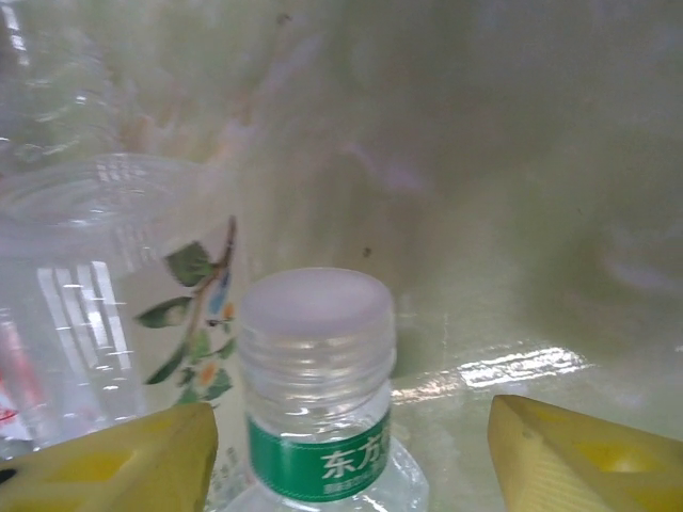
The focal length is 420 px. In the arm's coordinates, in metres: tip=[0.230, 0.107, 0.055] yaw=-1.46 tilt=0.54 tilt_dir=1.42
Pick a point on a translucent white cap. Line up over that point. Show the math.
Translucent white cap: pixel (316, 341)
Where the gripper would land: (368, 400)
Error right in the image ≈ -0.009 m
Error up in the image ≈ 0.017 m
Image right, in the arm's axes = (cos(yaw), sin(yaw)) = (cos(-1.46), sin(-1.46)) = (0.111, -0.994)
Image up, in the arm's axes = (-sin(yaw), cos(yaw)) = (0.994, 0.111)
Move = error right × image right + error up × image up = -0.009 × (0.111, -0.994) + 0.017 × (0.994, 0.111) = (0.016, 0.011) m
Goal = tip + move = (0.230, 0.107) + (0.016, 0.011) = (0.246, 0.118) m
Length of the move = √(0.016² + 0.011²) = 0.019 m
Lined up before moving (within 0.02 m)? 0.019 < 0.02, so yes
